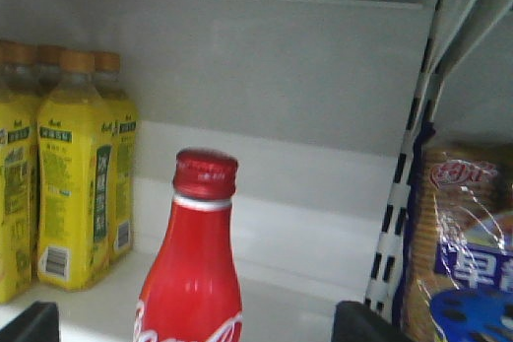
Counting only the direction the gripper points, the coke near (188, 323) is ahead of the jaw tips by 8.7 cm.
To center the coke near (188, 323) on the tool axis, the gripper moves 0.4 cm left and 5.4 cm down.
